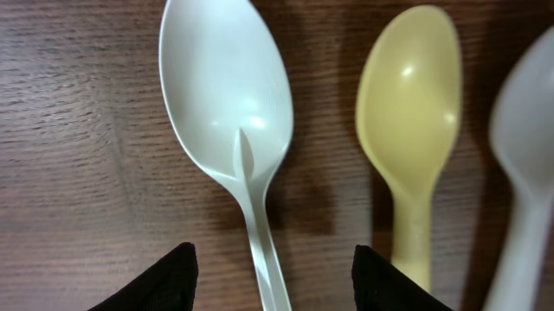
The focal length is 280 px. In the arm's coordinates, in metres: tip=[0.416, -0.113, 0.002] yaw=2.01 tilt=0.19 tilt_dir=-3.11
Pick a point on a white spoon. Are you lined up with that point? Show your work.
White spoon: at (522, 122)
Where the gripper would land: (271, 239)
Gap right in the image ≈ 0.081 m
Gap up in the image ≈ 0.046 m
Image right, in the arm's axes = (cos(yaw), sin(yaw)) = (cos(2.01), sin(2.01)) = (-0.425, 0.905)
Image up, in the arm's axes = (-sin(yaw), cos(yaw)) = (-0.905, -0.425)
Move = gap right × image right + gap up × image up = 0.081 × (-0.425, 0.905) + 0.046 × (-0.905, -0.425) = (-0.076, 0.054) m
Goal = tip + move = (0.416, -0.113) + (-0.076, 0.054) = (0.340, -0.059) m
Distance to move = √((-0.076)² + 0.054²) = 0.093 m
Lined up (within 0.02 m)? 0.093 ≥ 0.02, so no
